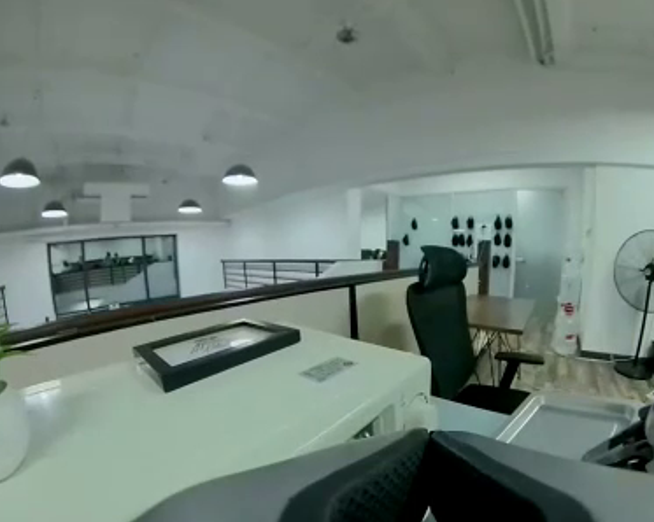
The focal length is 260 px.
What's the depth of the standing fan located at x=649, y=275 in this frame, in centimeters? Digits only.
117.5

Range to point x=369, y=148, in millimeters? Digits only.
3699

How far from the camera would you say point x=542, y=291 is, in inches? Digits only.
136.5

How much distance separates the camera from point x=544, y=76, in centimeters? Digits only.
198.9

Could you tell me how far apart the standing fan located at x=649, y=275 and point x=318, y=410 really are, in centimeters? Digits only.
290.0

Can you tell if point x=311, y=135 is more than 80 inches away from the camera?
Yes

